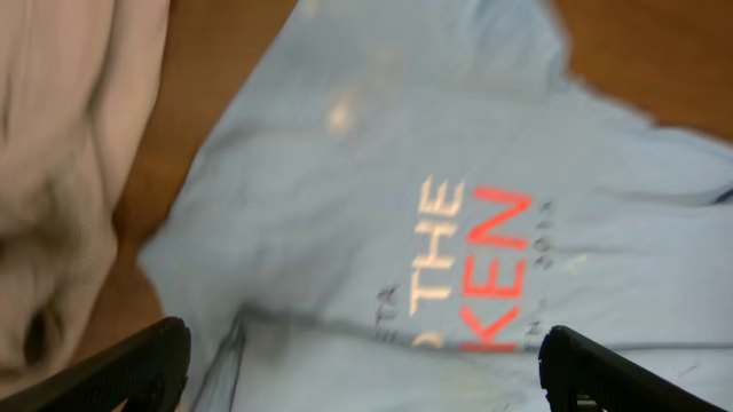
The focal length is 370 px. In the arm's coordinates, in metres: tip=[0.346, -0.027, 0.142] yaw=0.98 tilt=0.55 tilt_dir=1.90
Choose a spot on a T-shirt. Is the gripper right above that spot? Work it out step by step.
T-shirt: at (433, 204)
Spot straight below the gripper: (283, 253)
Gap right in the image ≈ 0.108 m
Gap up in the image ≈ 0.031 m
Image right, in the arm's axes = (cos(yaw), sin(yaw)) = (cos(0.98), sin(0.98)) = (0.557, 0.830)
Image up, in the arm's axes = (-sin(yaw), cos(yaw)) = (-0.830, 0.557)
Move = gap right × image right + gap up × image up = 0.108 × (0.557, 0.830) + 0.031 × (-0.830, 0.557) = (0.034, 0.107) m
New position = tip + move = (0.346, -0.027) + (0.034, 0.107) = (0.380, 0.080) m
Distance to move = √(0.034² + 0.107²) = 0.112 m
Lined up (within 0.02 m)? 0.112 ≥ 0.02, so no
